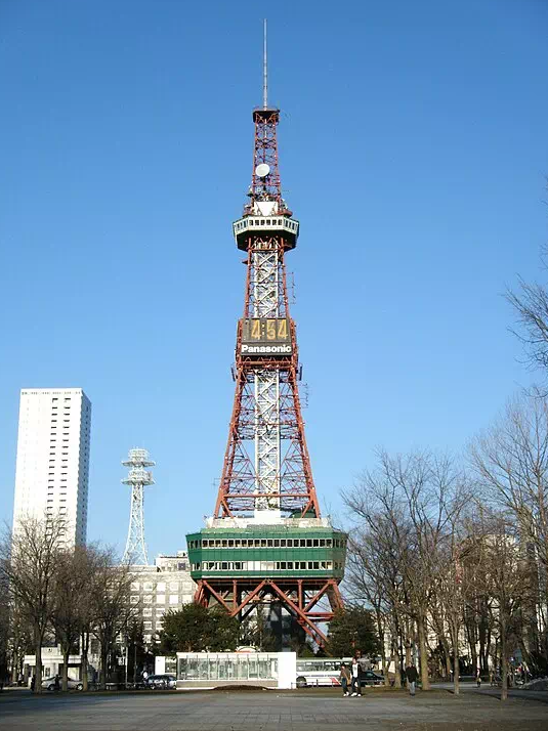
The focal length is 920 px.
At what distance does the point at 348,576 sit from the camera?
70.8 meters

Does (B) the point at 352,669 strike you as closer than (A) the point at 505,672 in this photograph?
No

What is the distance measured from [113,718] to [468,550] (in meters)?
25.3

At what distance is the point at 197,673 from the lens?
7178 centimetres

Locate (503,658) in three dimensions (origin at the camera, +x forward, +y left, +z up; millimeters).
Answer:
(41490, -10263, -13139)

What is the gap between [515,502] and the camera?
4291cm

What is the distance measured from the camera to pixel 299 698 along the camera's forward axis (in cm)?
4706

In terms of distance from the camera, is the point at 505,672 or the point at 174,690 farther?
the point at 174,690

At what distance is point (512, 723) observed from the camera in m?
27.8

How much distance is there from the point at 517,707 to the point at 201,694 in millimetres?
26333

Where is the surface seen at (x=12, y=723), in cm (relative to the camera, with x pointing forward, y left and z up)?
(3019, 853, -1170)

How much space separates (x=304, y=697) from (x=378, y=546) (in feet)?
37.4

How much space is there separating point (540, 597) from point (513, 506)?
555 inches

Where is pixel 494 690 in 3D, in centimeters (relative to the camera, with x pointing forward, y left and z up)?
(5816, -1381, -2041)

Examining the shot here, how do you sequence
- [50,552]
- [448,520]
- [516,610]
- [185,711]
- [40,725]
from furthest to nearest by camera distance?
[50,552]
[516,610]
[448,520]
[185,711]
[40,725]

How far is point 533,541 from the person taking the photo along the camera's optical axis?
40.7 meters

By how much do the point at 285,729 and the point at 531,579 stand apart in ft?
104

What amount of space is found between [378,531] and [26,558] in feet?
120

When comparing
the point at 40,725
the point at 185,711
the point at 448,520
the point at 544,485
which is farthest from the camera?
the point at 448,520

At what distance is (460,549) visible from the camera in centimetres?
5408

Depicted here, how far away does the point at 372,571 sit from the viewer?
197ft

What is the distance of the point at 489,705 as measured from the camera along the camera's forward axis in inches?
1471
